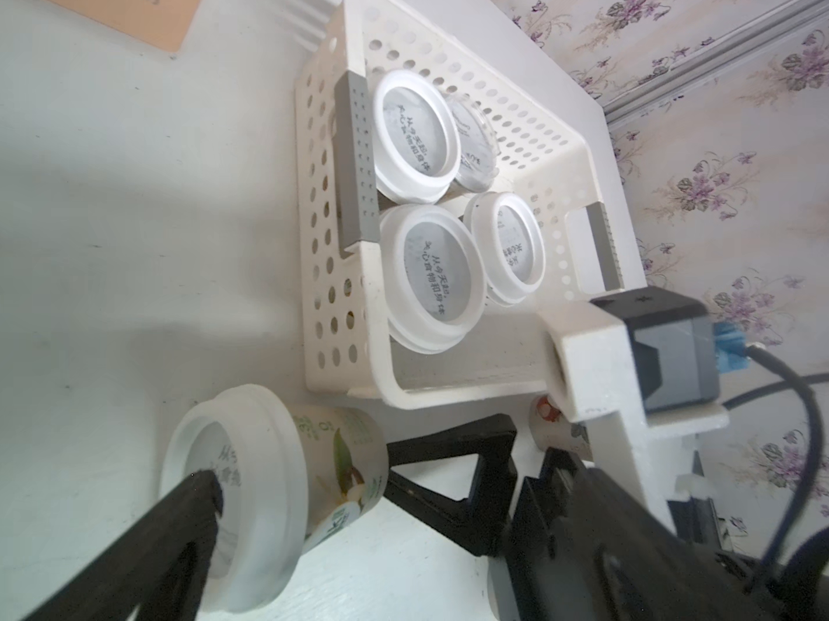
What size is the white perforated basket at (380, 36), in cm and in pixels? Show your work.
Actual span: about 21.8 cm
Opposite edges: (451, 37), (464, 400)
Span in pixels = sqrt((464 - 451)^2 + (400 - 37)^2) = 363 px
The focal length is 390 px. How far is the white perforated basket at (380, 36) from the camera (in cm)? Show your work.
Depth = focal length * actual span / span in pixels = 390 * 21.8 / 363 = 23.4 cm
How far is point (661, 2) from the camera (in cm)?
61.9
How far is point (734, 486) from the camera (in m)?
0.65
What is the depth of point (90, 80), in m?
0.18
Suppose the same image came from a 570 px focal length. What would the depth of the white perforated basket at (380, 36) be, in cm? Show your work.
Depth = focal length * actual span / span in pixels = 570 * 21.8 / 363 = 34.2 cm
